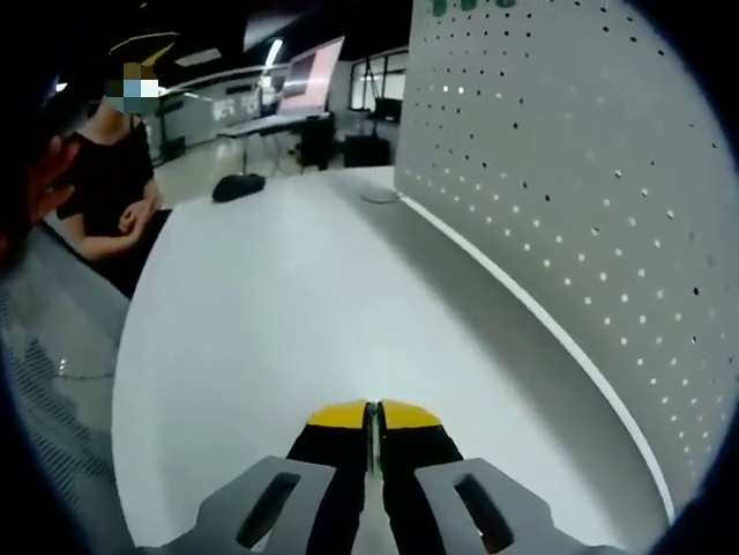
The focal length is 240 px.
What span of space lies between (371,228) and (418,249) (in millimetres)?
64

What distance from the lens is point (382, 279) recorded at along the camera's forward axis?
8.61 inches

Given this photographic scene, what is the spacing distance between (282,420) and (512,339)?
0.585 feet

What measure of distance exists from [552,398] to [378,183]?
0.409m

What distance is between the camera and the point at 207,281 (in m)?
0.197

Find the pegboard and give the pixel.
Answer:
[577,174]

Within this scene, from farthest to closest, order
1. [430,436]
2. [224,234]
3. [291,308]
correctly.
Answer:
[224,234]
[291,308]
[430,436]

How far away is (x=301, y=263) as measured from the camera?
0.227m

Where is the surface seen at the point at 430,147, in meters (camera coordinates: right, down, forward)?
(0.072, -0.174, 0.267)

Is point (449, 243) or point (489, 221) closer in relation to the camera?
point (489, 221)

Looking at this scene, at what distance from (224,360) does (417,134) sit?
33.0 cm

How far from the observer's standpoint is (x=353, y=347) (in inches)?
6.41

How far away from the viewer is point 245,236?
259mm

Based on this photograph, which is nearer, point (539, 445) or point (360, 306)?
point (539, 445)

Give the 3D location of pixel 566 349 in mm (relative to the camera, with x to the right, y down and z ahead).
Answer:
(175, 58, 165)

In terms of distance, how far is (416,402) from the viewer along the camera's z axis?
13.5cm

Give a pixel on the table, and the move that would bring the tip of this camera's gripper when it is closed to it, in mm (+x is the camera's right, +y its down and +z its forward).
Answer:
(289, 312), offset (-76, -34, 52)

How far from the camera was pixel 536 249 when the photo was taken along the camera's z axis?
0.182m

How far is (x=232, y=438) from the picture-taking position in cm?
10.4
